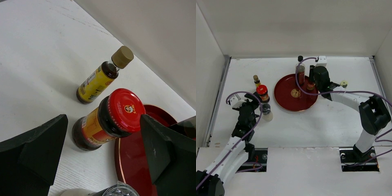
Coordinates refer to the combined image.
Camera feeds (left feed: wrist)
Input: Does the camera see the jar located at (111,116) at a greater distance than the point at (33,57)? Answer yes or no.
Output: No
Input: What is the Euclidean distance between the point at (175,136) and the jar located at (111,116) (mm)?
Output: 123 millimetres
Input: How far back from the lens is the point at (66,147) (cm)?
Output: 28.6 centimetres
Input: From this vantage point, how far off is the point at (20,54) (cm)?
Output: 32.5 centimetres
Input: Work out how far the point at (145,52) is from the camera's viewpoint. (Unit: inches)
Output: 23.4 inches
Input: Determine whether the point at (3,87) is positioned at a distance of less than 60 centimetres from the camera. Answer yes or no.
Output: Yes
